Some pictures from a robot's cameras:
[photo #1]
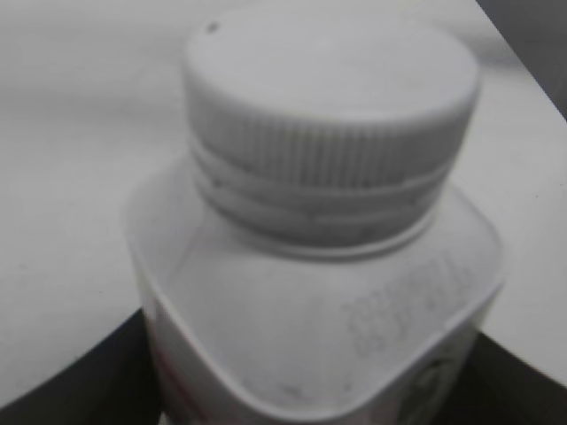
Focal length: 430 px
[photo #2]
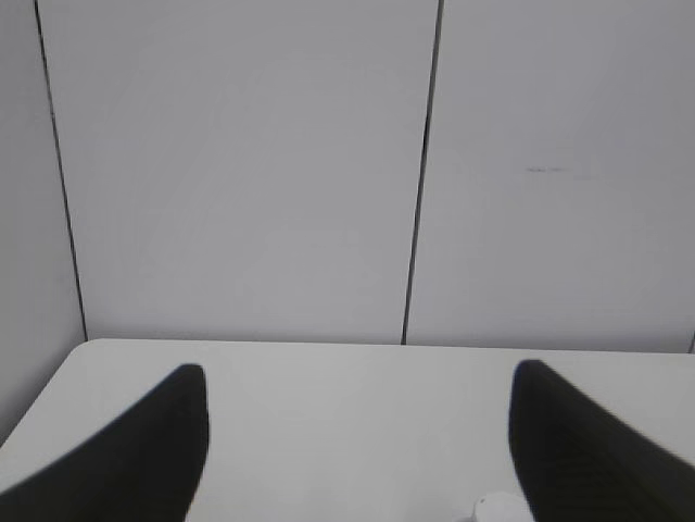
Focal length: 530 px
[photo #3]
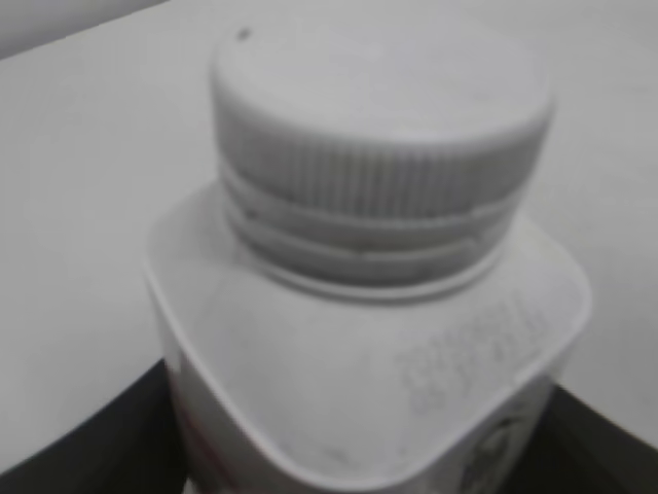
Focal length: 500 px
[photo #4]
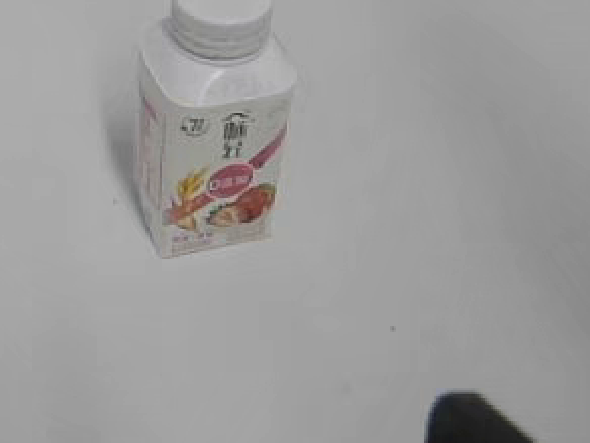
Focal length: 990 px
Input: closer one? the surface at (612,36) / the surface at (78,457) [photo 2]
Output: The surface at (78,457) sits closer.
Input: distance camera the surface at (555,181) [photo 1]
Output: Close to 23.5 cm.
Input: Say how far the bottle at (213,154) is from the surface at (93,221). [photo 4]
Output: approx 10.2 cm
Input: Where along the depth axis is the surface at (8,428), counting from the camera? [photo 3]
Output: Around 15.1 cm.
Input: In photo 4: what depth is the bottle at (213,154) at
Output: Around 36.2 cm.
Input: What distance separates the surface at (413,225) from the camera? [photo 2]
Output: Close to 60.9 cm.
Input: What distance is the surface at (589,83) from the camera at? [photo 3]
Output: 33.2 cm, roughly.
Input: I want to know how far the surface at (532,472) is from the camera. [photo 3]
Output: I'd estimate 9.0 cm.
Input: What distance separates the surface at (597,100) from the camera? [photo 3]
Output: Looks like 31.4 cm.
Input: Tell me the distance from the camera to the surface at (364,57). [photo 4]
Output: Estimated at 53.3 cm.
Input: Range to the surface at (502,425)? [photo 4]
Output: Depth: 11.2 cm.
